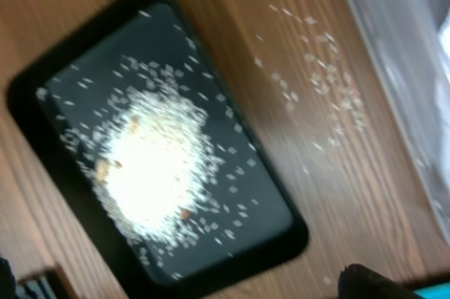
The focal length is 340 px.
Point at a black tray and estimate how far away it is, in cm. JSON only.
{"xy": [140, 29], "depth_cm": 31.8}
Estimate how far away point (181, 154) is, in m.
0.34
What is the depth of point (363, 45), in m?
0.29
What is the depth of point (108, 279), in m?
0.39
